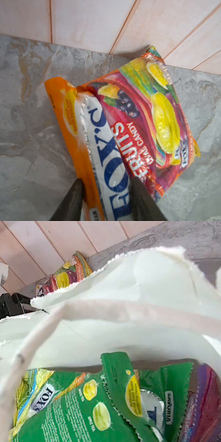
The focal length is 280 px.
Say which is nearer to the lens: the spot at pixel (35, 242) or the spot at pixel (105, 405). the spot at pixel (105, 405)
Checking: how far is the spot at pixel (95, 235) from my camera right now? about 23.6 inches
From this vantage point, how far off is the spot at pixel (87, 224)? about 22.9 inches
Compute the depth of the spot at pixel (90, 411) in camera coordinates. about 7.3 inches
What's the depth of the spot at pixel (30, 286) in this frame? about 28.1 inches
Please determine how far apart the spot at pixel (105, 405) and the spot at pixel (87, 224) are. about 18.3 inches
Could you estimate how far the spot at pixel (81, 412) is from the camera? about 7.3 inches
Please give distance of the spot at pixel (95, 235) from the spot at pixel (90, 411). about 18.6 inches
